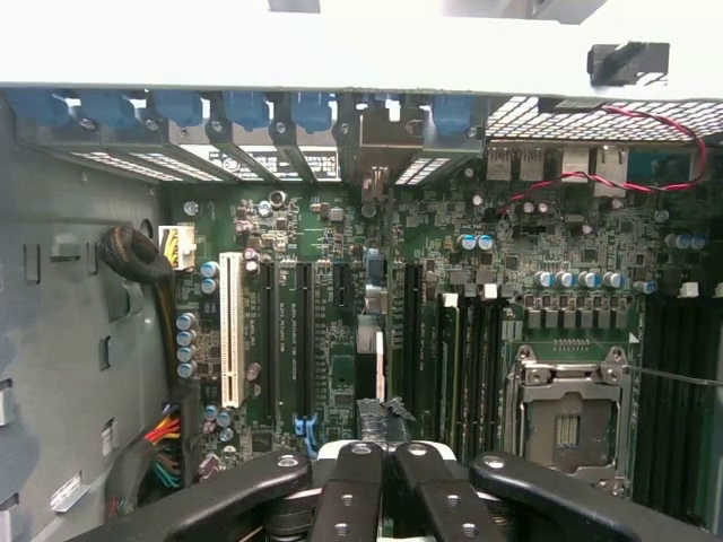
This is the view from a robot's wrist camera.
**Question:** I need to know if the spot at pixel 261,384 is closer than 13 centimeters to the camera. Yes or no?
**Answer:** no

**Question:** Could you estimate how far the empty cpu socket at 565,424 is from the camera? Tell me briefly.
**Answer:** Its depth is about 26.4 centimeters.

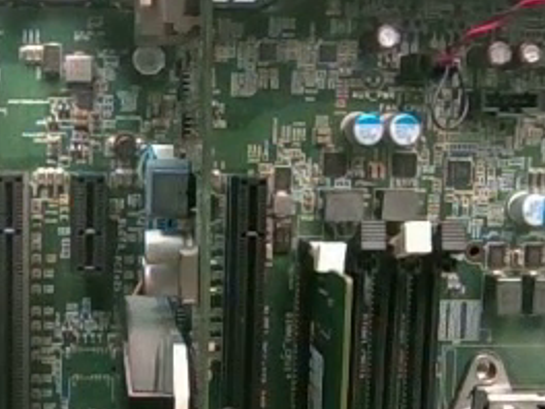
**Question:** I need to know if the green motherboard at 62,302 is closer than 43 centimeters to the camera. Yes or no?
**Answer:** yes

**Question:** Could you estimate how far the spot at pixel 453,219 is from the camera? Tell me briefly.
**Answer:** Its depth is about 22.9 centimeters.

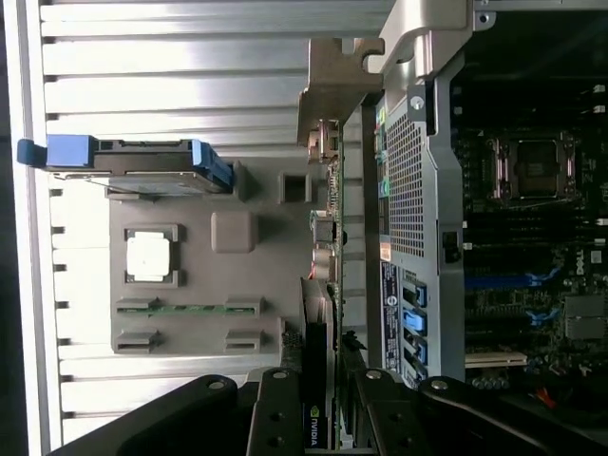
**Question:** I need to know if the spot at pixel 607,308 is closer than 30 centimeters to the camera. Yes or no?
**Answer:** no

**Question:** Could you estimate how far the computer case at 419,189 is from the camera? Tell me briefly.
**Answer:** Its depth is about 27.0 centimeters.

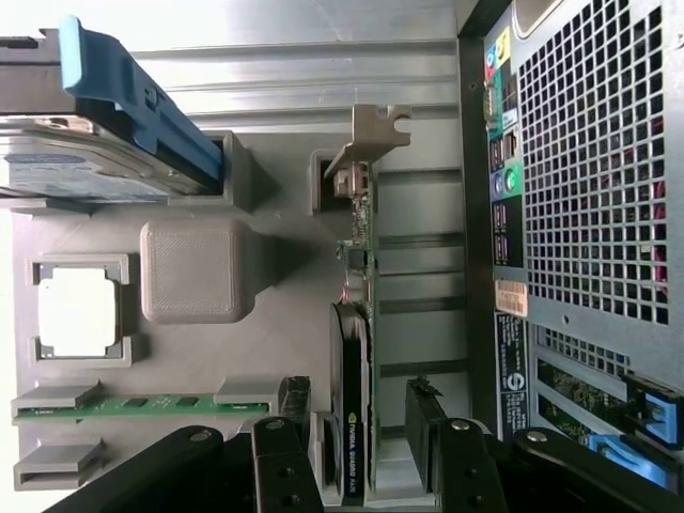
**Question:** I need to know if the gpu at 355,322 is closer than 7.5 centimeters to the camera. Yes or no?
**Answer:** no

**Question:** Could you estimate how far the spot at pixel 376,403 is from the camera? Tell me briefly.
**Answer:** Its depth is about 18.7 centimeters.

